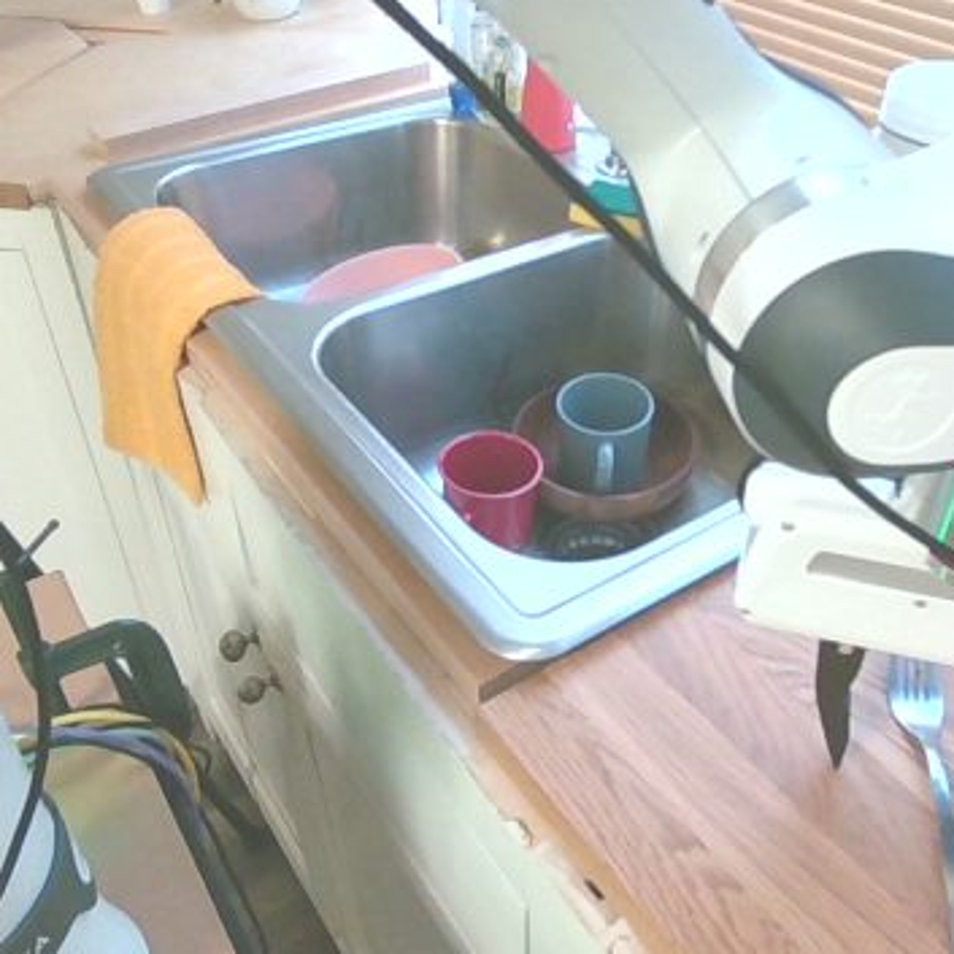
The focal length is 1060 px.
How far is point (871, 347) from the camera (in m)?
0.307
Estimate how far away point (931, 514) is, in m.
0.406
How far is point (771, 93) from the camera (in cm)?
39.2
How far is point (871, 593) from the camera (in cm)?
45.3
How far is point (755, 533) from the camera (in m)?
0.453
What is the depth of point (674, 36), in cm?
37.0
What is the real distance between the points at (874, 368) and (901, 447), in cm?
3.3
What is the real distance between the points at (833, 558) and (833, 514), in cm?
2.6
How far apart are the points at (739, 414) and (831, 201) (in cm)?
7.2
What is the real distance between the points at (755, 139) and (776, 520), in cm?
15.9
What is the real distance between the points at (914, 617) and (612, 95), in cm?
25.2
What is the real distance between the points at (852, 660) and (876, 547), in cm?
7.7
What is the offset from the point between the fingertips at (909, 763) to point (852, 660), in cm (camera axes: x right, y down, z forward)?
-4.2, -6.2, -4.5
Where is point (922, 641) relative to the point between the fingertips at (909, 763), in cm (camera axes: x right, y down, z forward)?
-2.0, -7.7, -7.3
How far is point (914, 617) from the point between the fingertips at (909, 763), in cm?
12.2
